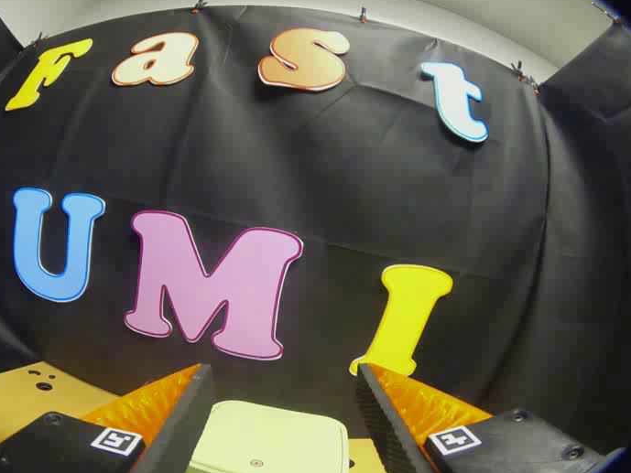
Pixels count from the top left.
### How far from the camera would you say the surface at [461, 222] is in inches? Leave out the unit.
22.5

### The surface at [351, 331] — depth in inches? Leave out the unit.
21.9

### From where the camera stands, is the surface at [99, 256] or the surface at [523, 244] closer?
surface at [99, 256]

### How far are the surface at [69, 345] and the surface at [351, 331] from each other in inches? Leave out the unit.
27.9

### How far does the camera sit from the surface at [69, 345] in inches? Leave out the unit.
19.7

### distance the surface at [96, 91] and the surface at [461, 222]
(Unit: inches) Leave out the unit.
36.3

